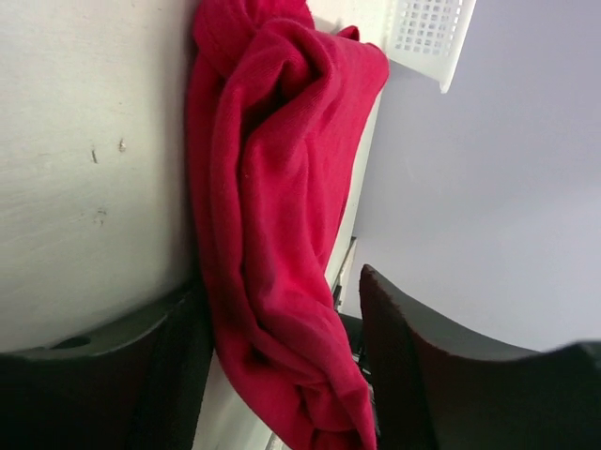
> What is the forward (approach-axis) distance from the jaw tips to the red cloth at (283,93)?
1.2 cm.
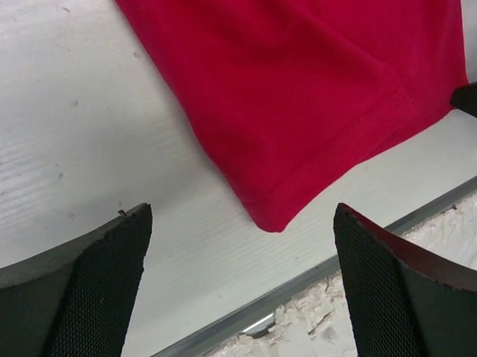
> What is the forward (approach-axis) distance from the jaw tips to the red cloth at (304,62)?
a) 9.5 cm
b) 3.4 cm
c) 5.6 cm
a) 9.5 cm
